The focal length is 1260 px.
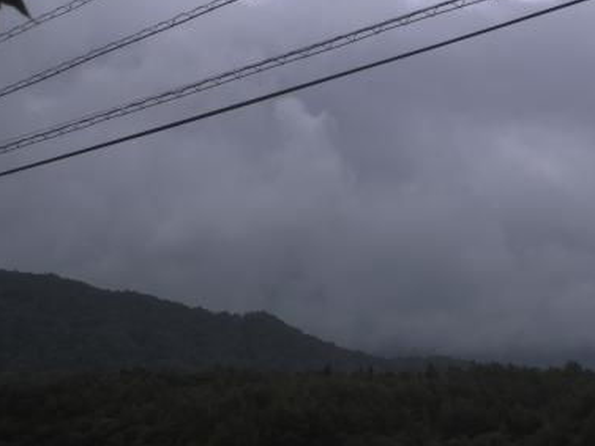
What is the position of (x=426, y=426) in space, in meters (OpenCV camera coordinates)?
(5.60, 8.81, 54.53)

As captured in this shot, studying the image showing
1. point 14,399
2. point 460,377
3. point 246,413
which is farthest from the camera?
point 460,377

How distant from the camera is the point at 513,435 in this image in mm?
52478

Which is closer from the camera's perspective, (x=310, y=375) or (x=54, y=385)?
(x=54, y=385)

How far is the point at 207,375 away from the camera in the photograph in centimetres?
7292

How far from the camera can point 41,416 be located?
157ft

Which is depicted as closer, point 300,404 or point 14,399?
point 14,399

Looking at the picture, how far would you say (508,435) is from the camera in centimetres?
5209

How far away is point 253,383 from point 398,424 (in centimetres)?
1444

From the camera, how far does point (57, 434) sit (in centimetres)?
4549

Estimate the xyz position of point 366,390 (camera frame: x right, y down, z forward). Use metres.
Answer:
(3.32, 8.00, 60.45)

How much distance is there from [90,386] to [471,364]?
24193mm

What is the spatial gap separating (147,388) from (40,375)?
669 inches

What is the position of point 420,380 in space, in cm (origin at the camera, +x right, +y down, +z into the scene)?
(618, 793, 6334)

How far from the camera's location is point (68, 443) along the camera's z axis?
45596mm

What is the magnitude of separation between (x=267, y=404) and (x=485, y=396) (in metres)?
10.3

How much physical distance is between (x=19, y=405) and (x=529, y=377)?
27122 mm

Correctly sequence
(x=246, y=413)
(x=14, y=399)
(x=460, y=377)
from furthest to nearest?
(x=460, y=377), (x=246, y=413), (x=14, y=399)

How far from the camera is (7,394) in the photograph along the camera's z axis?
157 ft

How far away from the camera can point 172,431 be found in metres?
52.6

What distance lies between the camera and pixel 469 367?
69.3 metres

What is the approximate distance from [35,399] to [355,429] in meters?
13.4

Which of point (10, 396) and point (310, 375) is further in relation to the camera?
point (310, 375)
